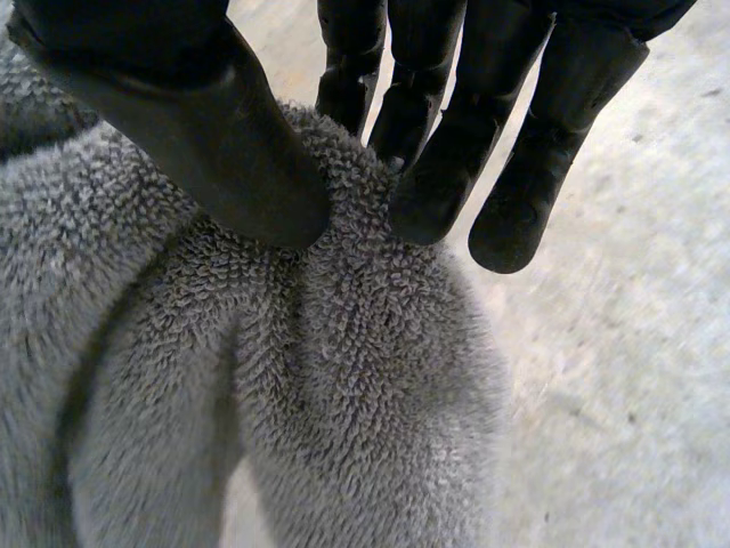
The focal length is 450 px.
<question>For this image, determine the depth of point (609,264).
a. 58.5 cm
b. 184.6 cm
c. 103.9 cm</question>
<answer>a</answer>
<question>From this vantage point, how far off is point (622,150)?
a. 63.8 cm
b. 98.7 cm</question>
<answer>a</answer>
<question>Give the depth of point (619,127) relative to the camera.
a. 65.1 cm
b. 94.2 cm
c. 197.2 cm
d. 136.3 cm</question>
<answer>a</answer>
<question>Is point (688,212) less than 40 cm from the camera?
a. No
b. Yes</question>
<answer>a</answer>
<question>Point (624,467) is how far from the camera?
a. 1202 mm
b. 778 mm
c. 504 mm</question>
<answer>c</answer>
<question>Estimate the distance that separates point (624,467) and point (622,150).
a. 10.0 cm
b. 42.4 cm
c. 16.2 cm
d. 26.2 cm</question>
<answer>b</answer>
